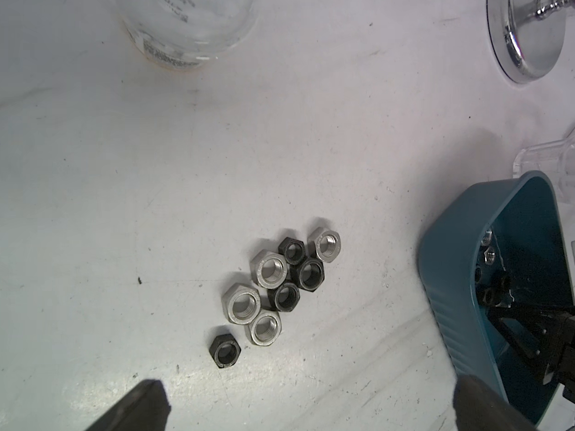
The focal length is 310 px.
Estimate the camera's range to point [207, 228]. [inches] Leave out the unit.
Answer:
8.0
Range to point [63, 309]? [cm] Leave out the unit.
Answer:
17.0
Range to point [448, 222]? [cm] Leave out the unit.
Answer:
28.5
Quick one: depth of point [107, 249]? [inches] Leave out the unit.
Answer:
7.0
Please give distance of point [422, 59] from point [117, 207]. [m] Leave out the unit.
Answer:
0.287
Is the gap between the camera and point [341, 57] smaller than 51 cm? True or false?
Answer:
True
